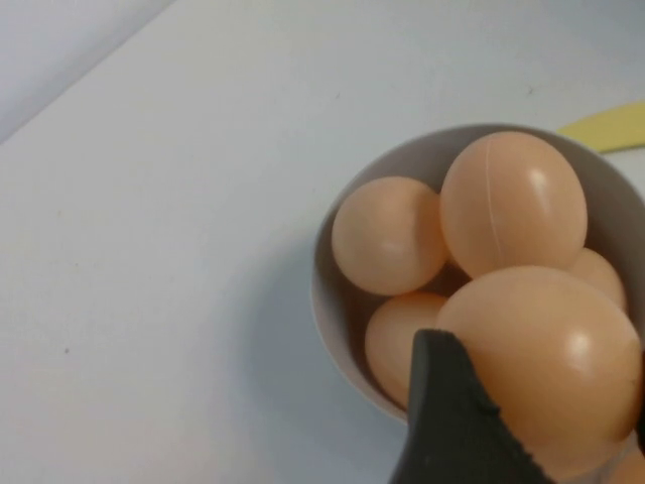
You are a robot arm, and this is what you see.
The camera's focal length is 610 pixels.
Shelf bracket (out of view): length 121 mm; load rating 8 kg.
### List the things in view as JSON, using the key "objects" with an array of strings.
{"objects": ["eggs", "bowl", "black gripper fingers", "yellow object", "white surface"]}

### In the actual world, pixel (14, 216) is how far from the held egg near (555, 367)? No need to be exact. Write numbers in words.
Three hundred twenty-four millimetres.

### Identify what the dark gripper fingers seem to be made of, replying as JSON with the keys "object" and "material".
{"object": "gripper fingers", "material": "black plastic or rubber"}

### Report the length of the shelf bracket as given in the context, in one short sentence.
The shelf bracket is 121 mm long.

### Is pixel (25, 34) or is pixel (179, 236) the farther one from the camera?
Pixel (25, 34).

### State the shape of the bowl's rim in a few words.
Round, like a circle

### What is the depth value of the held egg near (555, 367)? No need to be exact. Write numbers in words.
One hundred twenty-four millimetres.

